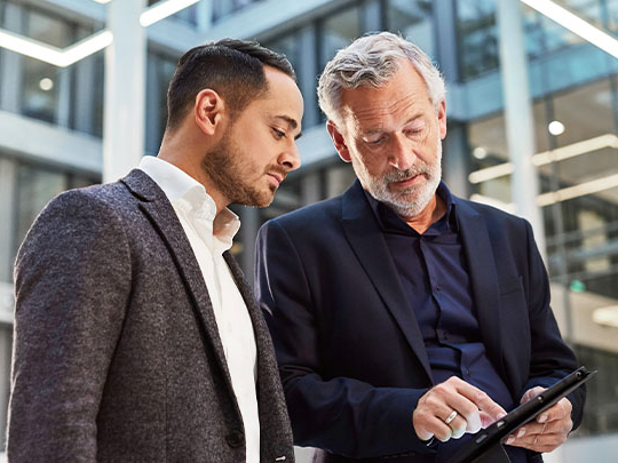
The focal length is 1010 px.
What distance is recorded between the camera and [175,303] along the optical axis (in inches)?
69.2

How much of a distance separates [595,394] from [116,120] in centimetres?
716

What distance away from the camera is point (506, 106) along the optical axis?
12.1 metres

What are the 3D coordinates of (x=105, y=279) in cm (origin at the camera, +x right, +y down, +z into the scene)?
(-33, 8, 165)

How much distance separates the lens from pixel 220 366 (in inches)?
69.6

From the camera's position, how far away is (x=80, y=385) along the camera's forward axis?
154cm

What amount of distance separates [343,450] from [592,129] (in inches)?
446

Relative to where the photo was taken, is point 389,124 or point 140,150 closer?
point 389,124

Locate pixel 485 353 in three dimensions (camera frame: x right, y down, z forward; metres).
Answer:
(0.42, 0.29, 2.38)

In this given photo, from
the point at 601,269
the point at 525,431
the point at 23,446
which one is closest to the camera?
the point at 23,446

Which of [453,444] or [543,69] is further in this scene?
[543,69]

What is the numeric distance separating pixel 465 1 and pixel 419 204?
11.6m

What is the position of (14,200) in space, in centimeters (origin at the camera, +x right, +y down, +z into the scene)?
(-385, -40, 1318)

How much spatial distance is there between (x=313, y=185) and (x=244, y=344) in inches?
509

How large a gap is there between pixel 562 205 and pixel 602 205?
493mm

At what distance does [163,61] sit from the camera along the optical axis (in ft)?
45.9

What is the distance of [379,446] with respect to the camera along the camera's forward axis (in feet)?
7.06

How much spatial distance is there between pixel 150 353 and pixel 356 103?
104 centimetres

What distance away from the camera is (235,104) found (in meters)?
2.08

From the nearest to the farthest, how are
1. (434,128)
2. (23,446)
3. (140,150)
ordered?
(23,446), (434,128), (140,150)

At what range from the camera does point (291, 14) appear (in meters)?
14.9

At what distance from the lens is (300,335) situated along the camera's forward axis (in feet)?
7.64

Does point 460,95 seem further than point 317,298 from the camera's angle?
Yes
